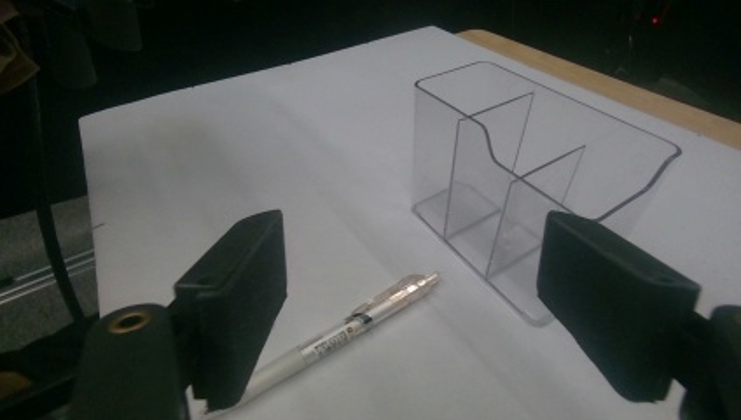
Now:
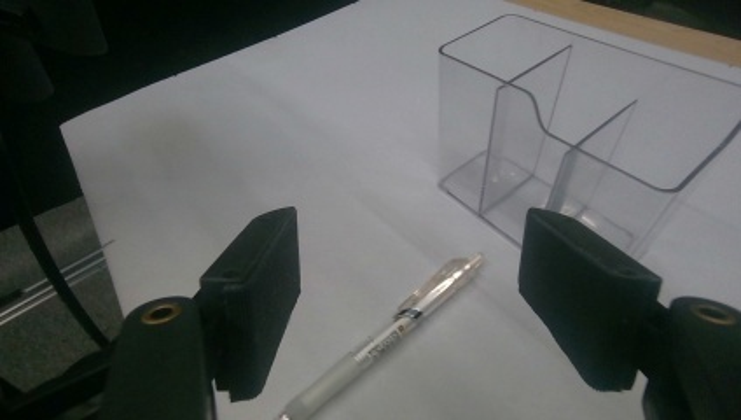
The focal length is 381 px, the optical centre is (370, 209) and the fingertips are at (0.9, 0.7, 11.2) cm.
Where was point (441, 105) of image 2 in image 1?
[415, 134]
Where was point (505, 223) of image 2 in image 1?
[466, 248]
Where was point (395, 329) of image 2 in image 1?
[344, 330]
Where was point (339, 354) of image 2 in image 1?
[287, 347]
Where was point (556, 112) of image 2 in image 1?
[520, 152]
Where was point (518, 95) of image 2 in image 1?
[474, 127]
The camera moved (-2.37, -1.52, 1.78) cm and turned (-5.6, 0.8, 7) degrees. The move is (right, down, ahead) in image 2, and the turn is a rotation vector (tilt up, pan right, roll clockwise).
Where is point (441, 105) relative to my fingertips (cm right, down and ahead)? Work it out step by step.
Same point in image 1: (415, 134)
Lens distortion: small
Corrected for the turn = (415, 134) rotated by (5.6, -0.8, -7) degrees = (399, 90)
Shift in x = 399 - 441 = -42 px
Pixels from centre = 399 - 370 = 29 px
Depth = (focal length * move right - pixels from centre * move ahead) / shift = (381 * (-2.37) - 29 * 1.78) / (-42) = (-902.97 - 51.62) / (-42) = -954.59 / (-42) = 22.7 cm
Right of the camera = (x - centre x) * depth / focal length = (441 - 370) * 22.7 / 381 = 4.2 cm
Down from the camera = (y - centre y) * depth / focal length = (105 - 209) * 22.7 / 381 = -6.2 cm
Offset = (right, down, depth) - fingertips = (4.2, -6.2, 22.7) - (0.9, 0.7, 11.2) = (3.3, -6.9, 11.5) cm
Is that point where the fingertips would close? no
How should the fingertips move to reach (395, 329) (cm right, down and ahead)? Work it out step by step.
Same point in image 1: (344, 330)
Lens distortion: small
Corrected for the turn = (344, 330) rotated by (5.6, -0.8, -7) degrees = (352, 293)
Shift in x = 352 - 395 = -43 px
Pixels from centre = 352 - 370 = -18 px
Depth = (focal length * move right - pixels from centre * move ahead) / shift = (381 * (-2.37) - (-18) * 1.78) / (-43) = (-902.97 - (-32.04)) / (-43) = -870.93 / (-43) = 20.3 cm
Right of the camera = (x - centre x) * depth / focal length = (395 - 370) * 20.3 / 381 = 1.3 cm
Down from the camera = (y - centre y) * depth / focal length = (329 - 209) * 20.3 / 381 = 6.4 cm
Offset = (right, down, depth) - fingertips = (1.3, 6.4, 20.3) - (0.9, 0.7, 11.2) = (0.4, 5.7, 9.1) cm
Is that point where the fingertips would close? no
